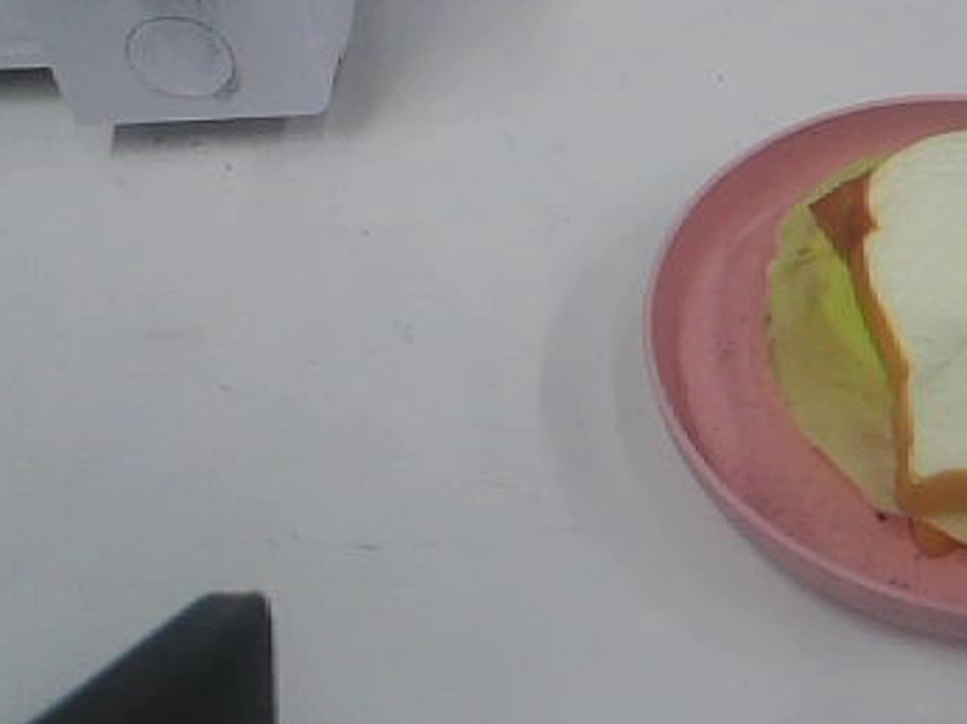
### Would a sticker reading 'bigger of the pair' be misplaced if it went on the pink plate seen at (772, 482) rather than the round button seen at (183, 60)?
no

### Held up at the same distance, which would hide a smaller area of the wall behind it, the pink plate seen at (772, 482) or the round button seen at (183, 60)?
the round button

